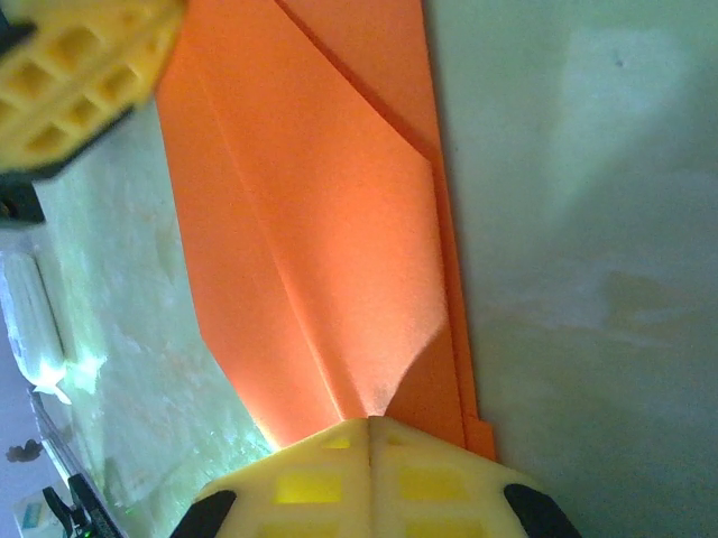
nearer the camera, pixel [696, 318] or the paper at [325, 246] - pixel [696, 318]
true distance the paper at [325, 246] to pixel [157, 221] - 0.089m
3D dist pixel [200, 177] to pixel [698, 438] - 0.118m
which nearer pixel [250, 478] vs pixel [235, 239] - pixel [250, 478]
